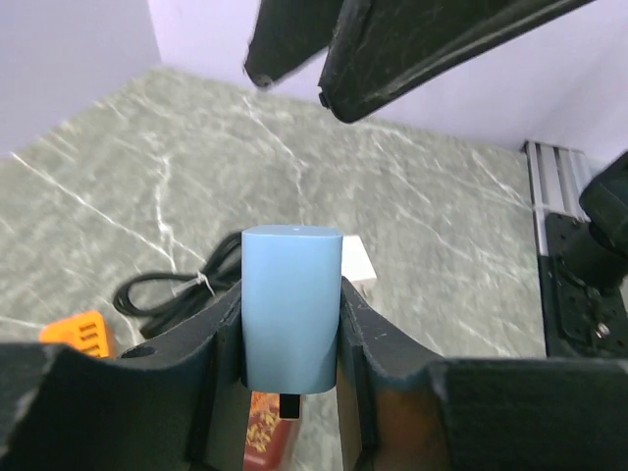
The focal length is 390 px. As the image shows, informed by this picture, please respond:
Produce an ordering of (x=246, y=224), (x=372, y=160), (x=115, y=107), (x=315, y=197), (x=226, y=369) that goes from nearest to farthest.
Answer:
1. (x=226, y=369)
2. (x=246, y=224)
3. (x=315, y=197)
4. (x=372, y=160)
5. (x=115, y=107)

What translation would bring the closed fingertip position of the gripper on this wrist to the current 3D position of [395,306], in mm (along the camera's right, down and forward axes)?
(93, 54, 252)

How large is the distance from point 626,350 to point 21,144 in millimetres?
778

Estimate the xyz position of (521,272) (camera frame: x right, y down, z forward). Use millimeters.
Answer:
(244, 40, 447)

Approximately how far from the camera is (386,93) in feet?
0.309

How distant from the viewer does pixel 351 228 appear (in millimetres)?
476

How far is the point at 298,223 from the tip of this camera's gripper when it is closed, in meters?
0.327

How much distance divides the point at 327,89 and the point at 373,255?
365 mm

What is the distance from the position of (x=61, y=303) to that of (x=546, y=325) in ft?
1.615

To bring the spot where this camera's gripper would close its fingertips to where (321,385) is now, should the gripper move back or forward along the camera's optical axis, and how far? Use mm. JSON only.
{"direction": "back", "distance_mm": 49}

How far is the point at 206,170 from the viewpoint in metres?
0.533

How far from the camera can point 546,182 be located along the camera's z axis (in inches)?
22.54

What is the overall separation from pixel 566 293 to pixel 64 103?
736 millimetres

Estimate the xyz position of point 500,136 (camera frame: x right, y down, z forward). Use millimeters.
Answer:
(325, -174, 658)

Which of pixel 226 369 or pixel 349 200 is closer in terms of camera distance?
pixel 226 369

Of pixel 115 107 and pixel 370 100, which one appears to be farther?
pixel 115 107

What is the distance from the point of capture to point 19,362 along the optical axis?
0.109 feet

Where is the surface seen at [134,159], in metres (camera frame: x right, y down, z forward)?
(-0.251, -0.111, 0.539)

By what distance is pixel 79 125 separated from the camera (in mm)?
587

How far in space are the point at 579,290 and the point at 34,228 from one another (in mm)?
619

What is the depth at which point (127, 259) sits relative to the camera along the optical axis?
417mm

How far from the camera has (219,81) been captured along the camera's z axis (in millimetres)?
718

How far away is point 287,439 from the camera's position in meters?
0.223

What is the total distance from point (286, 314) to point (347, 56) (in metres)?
0.064

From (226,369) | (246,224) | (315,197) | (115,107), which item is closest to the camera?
(226,369)

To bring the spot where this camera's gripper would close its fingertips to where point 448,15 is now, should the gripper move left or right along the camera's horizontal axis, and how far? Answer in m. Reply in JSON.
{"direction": "right", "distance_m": 0.038}

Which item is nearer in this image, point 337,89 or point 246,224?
point 337,89
